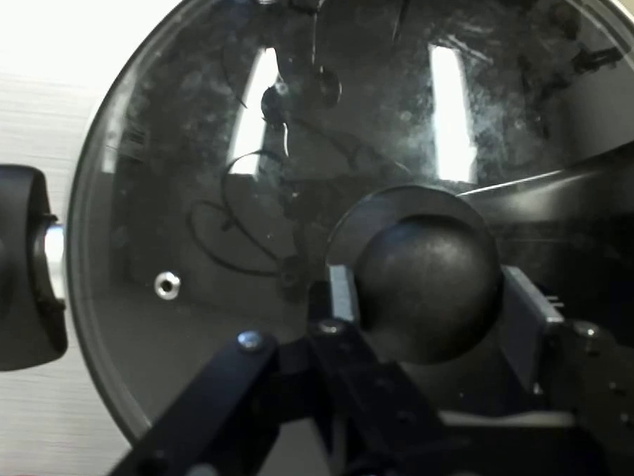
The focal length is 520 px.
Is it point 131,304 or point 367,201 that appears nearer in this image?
point 367,201

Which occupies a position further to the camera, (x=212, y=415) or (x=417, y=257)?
(x=417, y=257)

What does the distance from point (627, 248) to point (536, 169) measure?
51mm

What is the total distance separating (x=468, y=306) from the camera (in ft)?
0.512

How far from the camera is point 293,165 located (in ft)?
0.655

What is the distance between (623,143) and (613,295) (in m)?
0.062

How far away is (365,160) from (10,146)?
0.219m

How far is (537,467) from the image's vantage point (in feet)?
0.279

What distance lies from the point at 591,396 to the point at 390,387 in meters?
0.037

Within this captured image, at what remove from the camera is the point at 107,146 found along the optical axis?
0.197 m

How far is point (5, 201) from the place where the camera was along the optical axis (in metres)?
0.203

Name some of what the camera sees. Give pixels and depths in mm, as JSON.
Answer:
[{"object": "pot handle", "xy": [16, 206], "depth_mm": 204}, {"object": "lid", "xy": [206, 228], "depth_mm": 202}]

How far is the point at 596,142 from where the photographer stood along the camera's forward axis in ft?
0.675

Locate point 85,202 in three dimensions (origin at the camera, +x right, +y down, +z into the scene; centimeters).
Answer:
(-8.8, -1.3, 19.9)

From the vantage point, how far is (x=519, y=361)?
146mm

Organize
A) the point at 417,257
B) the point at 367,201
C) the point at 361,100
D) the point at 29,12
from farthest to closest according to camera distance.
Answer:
the point at 29,12, the point at 361,100, the point at 367,201, the point at 417,257

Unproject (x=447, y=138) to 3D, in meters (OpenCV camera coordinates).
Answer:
(0.051, -0.039, 0.201)

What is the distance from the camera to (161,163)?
0.655 ft
